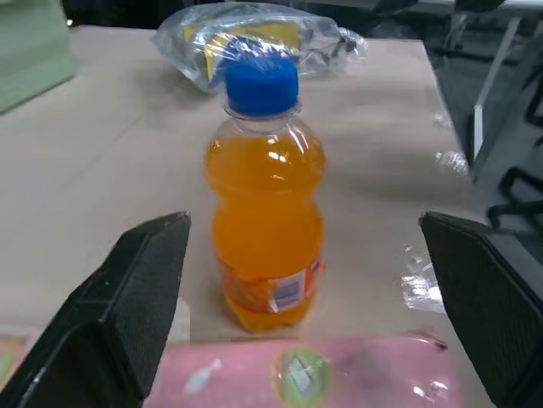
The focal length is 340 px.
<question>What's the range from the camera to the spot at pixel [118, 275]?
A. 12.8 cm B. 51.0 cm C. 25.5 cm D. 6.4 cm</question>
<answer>D. 6.4 cm</answer>
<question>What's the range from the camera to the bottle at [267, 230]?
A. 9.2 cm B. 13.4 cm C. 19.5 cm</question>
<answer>B. 13.4 cm</answer>
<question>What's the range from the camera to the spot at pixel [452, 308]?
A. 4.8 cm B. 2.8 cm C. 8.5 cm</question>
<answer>C. 8.5 cm</answer>
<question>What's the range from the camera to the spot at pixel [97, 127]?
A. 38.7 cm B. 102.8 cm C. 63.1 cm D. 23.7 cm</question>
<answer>A. 38.7 cm</answer>
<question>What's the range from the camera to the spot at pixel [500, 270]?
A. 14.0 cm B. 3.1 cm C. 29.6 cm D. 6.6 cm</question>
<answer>D. 6.6 cm</answer>
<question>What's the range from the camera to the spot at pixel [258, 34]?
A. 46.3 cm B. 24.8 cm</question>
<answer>A. 46.3 cm</answer>
